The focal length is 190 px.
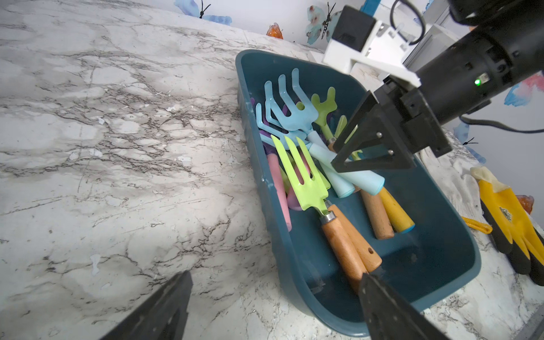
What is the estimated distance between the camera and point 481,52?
0.450 feet

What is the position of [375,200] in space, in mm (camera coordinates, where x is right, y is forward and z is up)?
(139, 263, -35)

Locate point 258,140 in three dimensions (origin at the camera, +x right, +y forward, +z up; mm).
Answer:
(-16, 190, 30)

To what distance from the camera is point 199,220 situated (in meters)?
0.203

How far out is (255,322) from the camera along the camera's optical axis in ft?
0.563

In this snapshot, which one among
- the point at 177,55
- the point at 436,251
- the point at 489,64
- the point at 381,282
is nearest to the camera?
the point at 381,282

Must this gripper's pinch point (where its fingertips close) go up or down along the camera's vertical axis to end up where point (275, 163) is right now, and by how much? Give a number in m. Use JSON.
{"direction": "up", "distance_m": 0.061}

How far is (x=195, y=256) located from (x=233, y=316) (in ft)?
0.203

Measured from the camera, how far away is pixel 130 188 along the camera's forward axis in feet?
0.649

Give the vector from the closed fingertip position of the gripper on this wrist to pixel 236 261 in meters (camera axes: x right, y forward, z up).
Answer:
(-0.039, 0.098, -0.034)

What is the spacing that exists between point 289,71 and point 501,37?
10.06 inches

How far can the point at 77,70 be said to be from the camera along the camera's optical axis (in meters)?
0.255

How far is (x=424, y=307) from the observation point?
0.158 m

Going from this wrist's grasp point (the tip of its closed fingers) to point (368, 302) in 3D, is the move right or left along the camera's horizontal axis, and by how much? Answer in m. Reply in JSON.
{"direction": "right", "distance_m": 0.041}

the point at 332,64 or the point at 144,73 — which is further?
the point at 144,73

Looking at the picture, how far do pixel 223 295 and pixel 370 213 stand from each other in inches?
8.14

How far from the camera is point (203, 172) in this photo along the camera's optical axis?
0.235 m

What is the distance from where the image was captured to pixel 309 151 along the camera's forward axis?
10.41 inches

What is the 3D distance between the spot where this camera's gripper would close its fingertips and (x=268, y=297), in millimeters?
110

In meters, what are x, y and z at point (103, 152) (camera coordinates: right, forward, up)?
(-0.188, 0.209, 0.022)

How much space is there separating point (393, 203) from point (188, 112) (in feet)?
1.044

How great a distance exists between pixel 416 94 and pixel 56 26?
479 mm

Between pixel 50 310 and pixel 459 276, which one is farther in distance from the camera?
pixel 459 276

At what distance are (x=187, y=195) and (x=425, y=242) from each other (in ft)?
1.023

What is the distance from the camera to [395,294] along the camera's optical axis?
7.2cm

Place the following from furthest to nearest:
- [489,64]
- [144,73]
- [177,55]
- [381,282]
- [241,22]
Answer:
[241,22] > [177,55] > [144,73] > [489,64] > [381,282]
